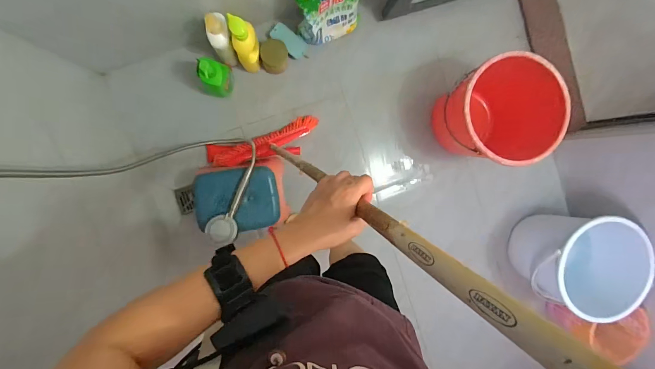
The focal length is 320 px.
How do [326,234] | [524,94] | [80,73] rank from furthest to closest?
[524,94]
[80,73]
[326,234]

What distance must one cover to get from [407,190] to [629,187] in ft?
2.695

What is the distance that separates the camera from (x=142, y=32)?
0.968 m

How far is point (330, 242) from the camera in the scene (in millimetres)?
369

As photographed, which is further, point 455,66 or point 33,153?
point 455,66

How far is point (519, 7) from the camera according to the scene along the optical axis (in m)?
1.261

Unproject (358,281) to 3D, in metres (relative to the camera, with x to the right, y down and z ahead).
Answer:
(0.072, 0.224, 0.728)

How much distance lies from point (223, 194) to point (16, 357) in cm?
59.9

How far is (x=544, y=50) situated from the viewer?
4.245ft

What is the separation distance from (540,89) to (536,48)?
38.0 cm

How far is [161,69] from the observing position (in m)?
1.064

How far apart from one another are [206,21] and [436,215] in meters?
1.131

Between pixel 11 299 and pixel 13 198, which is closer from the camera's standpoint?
pixel 11 299

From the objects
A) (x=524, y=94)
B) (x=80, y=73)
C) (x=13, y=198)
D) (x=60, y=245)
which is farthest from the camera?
(x=524, y=94)

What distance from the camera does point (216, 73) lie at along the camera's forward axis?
97.0 centimetres

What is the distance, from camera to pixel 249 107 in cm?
116.2

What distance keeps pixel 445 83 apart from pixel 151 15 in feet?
3.553

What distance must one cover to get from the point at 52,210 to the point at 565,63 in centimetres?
179.5

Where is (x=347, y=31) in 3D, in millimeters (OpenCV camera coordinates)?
(71, -558, 1146)

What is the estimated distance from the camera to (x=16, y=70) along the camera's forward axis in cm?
67.8

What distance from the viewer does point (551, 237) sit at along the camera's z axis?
1.111 metres

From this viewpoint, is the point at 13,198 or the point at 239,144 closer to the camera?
the point at 13,198

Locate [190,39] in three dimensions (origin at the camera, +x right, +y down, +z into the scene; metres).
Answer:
(-0.463, -0.486, 1.060)
